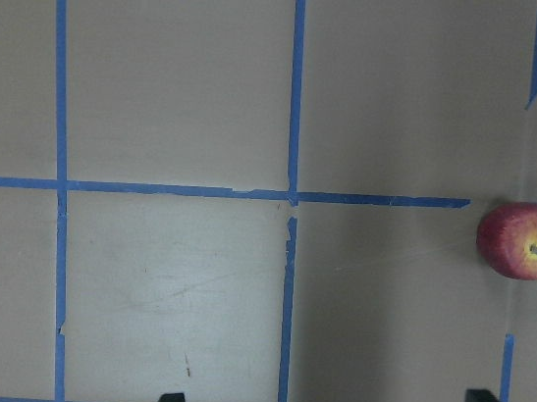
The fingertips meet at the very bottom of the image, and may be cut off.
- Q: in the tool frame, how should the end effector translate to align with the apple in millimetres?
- Right 200 millimeters and up 26 millimeters.
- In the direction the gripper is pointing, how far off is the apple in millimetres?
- 259 millimeters.
